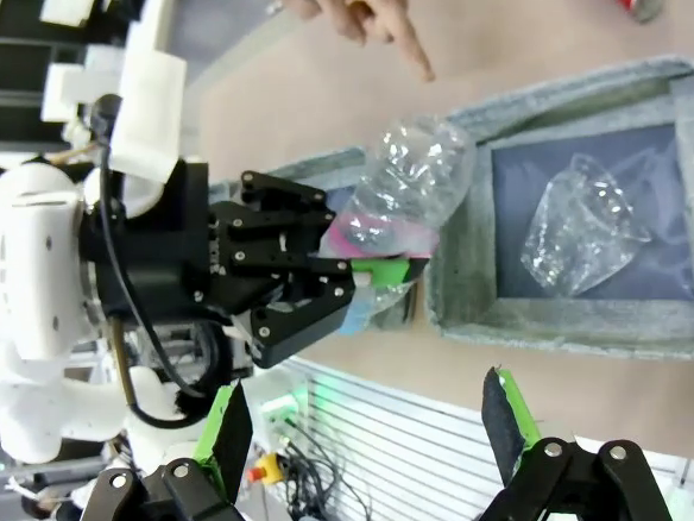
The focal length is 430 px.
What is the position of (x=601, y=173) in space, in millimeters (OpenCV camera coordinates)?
(236, -83, 352)

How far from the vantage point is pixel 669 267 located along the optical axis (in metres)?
0.305

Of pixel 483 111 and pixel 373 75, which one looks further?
pixel 373 75

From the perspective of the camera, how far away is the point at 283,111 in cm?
76.1

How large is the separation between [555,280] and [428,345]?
0.187 metres

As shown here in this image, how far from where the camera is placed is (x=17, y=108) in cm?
443.9

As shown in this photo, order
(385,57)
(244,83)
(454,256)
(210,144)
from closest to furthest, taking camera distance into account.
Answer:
(454,256) < (385,57) < (244,83) < (210,144)

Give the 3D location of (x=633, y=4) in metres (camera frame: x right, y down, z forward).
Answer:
(0.251, -0.228, 0.273)

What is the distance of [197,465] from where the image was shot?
0.097 m

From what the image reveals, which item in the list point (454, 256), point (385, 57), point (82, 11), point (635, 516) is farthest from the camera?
point (82, 11)

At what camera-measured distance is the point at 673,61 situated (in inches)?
9.15

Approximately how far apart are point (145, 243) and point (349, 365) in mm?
475

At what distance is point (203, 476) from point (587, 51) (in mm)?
462

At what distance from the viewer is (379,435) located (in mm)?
787

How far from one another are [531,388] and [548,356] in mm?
40

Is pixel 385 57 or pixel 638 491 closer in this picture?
pixel 638 491

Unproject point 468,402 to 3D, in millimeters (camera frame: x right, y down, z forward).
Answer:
(141, 164, 475)

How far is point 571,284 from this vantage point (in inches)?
15.01

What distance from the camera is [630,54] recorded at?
32.0 centimetres

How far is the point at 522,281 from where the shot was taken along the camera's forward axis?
1.384ft

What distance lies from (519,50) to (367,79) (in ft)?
0.798

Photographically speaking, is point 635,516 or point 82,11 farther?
point 82,11

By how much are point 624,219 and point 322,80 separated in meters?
0.513
